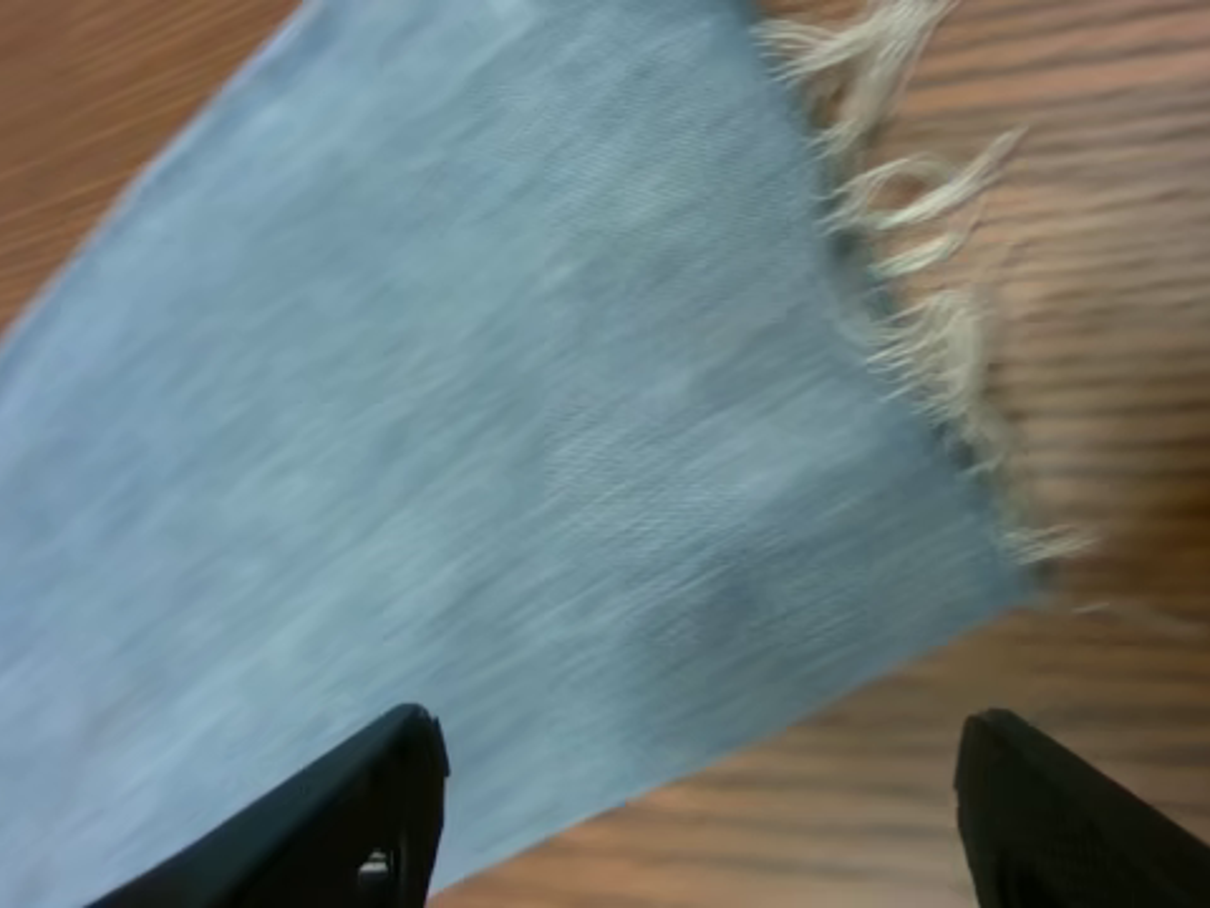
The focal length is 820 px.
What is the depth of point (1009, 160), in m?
0.13
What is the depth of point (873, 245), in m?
0.14
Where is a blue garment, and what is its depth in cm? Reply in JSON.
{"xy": [429, 430], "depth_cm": 18.6}
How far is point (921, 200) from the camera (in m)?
0.14
